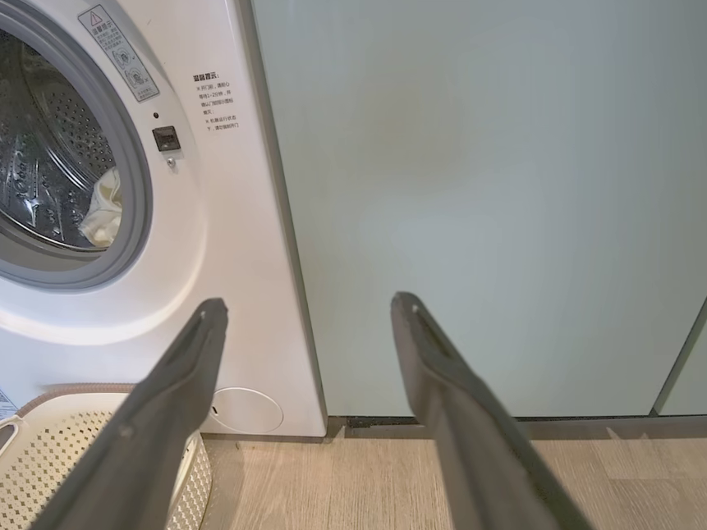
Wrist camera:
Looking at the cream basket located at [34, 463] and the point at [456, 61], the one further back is the cream basket located at [34, 463].
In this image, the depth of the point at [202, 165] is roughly 367 mm.
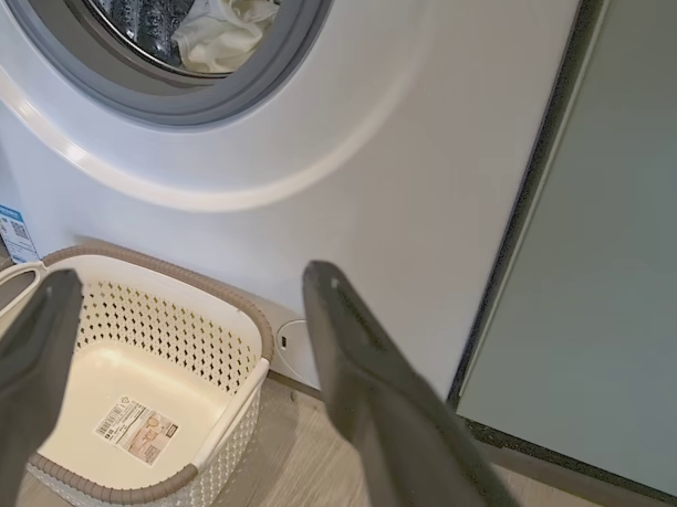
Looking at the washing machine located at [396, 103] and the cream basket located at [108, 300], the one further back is the cream basket.
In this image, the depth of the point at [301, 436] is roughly 586 mm.
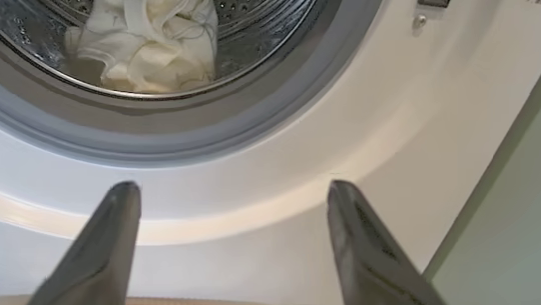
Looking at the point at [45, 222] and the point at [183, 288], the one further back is the point at [183, 288].
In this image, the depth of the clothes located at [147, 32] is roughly 456 mm.
